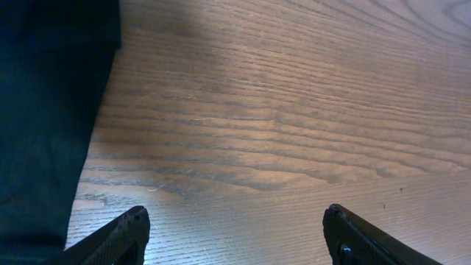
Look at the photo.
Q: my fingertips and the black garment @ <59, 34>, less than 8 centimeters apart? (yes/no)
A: no
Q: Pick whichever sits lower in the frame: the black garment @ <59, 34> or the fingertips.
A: the fingertips
